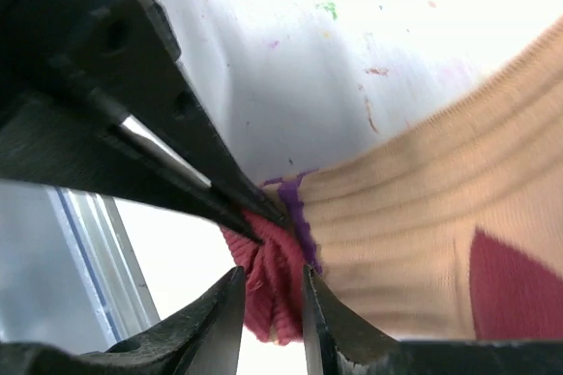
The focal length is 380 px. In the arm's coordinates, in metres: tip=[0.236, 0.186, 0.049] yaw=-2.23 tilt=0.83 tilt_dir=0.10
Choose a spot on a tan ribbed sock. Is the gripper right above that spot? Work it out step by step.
Tan ribbed sock: pixel (493, 167)
Where the gripper would land: (293, 263)
Gap right in the picture ≈ 0.067 m
Gap up in the picture ≈ 0.044 m
Picture right, in the arm's axes = (cos(yaw), sin(yaw)) = (cos(-2.23), sin(-2.23)) = (-0.612, -0.790)
Picture up, in the arm's axes = (-sin(yaw), cos(yaw)) = (0.790, -0.612)
Move = gap right × picture right + gap up × picture up = 0.067 × (-0.612, -0.790) + 0.044 × (0.790, -0.612) = (-0.006, -0.080) m
Goal = tip + move = (0.236, 0.186) + (-0.006, -0.080) = (0.230, 0.106) m
Distance to move = √((-0.006)² + (-0.080)²) = 0.080 m
Lined up (within 0.02 m)? 0.080 ≥ 0.02, so no
